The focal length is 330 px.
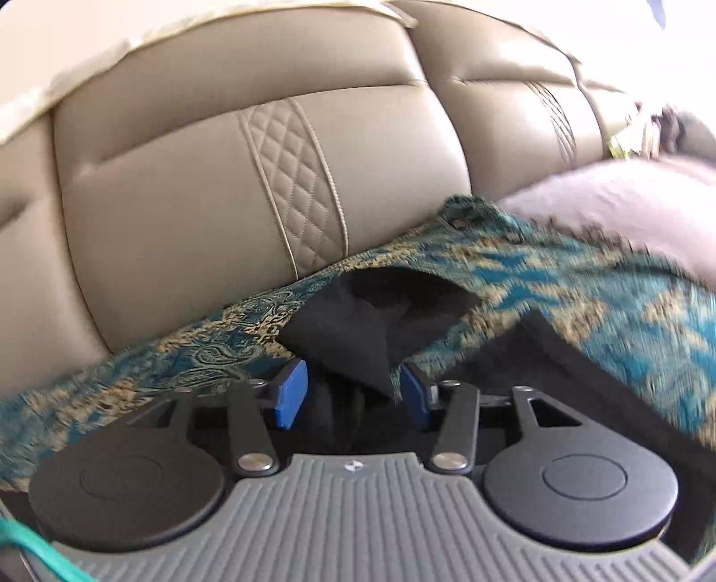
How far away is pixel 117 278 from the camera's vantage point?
344 millimetres

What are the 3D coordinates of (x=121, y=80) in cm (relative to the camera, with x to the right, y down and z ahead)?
(-33.0, -28.8, 32.2)

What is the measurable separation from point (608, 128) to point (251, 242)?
110.2cm

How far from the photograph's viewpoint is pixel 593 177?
1.817 feet

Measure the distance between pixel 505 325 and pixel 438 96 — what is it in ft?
1.589

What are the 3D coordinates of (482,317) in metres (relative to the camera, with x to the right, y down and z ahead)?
(0.097, 0.025, 0.239)

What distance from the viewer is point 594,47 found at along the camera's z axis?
78.5 cm

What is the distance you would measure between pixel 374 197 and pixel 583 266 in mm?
287

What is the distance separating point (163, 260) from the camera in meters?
0.361

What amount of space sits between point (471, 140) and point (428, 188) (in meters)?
0.157

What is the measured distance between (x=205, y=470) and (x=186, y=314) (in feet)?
1.246

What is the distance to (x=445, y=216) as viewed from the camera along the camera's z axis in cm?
47.1

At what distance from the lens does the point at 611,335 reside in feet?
0.613

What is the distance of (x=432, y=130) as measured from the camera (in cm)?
50.1

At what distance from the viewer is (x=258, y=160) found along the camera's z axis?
0.386 meters

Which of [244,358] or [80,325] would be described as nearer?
[244,358]

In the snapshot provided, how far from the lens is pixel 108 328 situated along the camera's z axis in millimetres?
353

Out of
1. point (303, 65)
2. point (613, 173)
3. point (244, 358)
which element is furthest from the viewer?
point (613, 173)

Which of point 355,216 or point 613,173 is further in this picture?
point 613,173

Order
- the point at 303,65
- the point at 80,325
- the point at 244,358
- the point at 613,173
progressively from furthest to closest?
the point at 613,173 → the point at 303,65 → the point at 80,325 → the point at 244,358

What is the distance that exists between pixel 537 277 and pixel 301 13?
51.4 cm

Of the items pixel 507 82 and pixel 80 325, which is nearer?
pixel 80 325

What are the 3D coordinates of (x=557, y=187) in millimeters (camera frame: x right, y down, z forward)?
(400, -190, 550)
